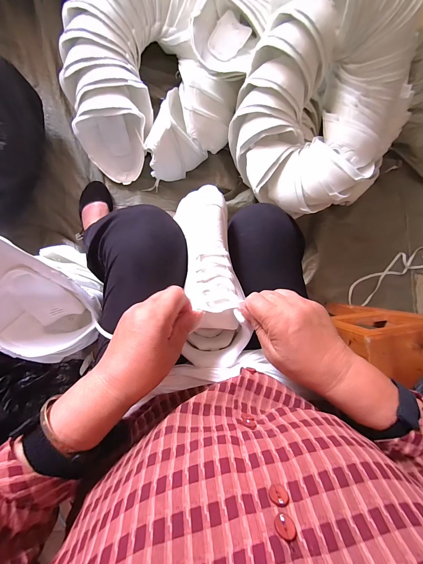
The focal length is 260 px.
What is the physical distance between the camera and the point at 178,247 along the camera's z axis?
1.159 ft

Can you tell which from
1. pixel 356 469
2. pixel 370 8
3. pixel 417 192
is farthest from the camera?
pixel 417 192

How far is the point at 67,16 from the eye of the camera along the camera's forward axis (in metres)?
0.64

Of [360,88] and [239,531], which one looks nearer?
[239,531]

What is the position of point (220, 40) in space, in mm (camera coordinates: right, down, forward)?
(24, -608, 645)

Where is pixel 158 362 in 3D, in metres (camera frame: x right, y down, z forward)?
(-0.053, 0.080, 0.256)

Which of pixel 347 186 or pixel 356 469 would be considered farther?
pixel 347 186

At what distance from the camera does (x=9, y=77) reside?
1.950 ft

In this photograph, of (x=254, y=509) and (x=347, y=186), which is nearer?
(x=254, y=509)

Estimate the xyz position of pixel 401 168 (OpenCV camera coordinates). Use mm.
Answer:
(681, -407, 915)

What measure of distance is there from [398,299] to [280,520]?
1.04m

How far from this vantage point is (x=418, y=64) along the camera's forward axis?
3.102 ft

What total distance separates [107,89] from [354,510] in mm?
909

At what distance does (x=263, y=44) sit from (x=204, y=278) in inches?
24.43

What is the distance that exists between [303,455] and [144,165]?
0.77 metres

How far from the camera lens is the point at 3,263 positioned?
0.38 m

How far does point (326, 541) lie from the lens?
0.15 m

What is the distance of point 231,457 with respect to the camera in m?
0.20

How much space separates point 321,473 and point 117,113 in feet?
2.67

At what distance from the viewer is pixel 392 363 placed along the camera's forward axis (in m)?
0.46

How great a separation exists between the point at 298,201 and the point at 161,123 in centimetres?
41.0

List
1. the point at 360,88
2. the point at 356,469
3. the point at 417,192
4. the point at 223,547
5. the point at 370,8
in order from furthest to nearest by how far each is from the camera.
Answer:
the point at 417,192, the point at 360,88, the point at 370,8, the point at 356,469, the point at 223,547

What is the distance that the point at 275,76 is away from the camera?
0.61 meters
